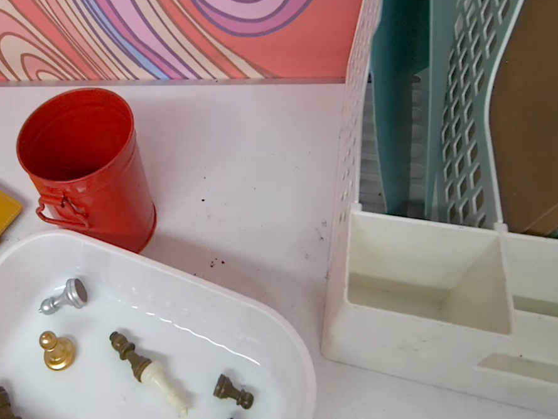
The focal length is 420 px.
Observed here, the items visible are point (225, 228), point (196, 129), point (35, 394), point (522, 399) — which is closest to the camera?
point (35, 394)

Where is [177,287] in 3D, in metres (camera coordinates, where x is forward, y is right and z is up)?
(0.304, -0.076, -0.054)

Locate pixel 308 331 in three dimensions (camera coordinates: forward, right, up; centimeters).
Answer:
(35.2, 2.0, -9.0)

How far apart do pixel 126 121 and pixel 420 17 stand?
0.706ft

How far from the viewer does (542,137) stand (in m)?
0.329

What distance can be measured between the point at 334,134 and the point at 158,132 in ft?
0.620

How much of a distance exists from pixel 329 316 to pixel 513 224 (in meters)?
0.129

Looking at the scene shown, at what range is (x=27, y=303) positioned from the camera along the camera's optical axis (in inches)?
12.67

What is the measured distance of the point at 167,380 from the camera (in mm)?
309

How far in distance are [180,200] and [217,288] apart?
0.146m

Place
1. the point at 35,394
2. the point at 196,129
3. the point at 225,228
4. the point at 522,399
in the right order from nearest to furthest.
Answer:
the point at 35,394 → the point at 522,399 → the point at 225,228 → the point at 196,129

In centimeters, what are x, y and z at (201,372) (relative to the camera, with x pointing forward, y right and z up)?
(32.1, -6.1, -11.8)

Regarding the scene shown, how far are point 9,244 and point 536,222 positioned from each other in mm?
424

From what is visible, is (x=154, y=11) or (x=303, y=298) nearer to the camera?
(x=303, y=298)

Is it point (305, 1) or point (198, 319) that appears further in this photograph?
point (305, 1)

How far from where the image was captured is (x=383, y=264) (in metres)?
0.341

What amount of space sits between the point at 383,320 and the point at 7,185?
39.0cm

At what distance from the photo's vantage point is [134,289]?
327mm

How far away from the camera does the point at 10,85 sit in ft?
1.758

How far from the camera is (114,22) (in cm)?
47.9

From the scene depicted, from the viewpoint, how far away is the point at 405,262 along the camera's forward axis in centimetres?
33.7

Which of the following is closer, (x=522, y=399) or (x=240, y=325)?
(x=240, y=325)

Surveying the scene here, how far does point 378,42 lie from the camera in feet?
0.730
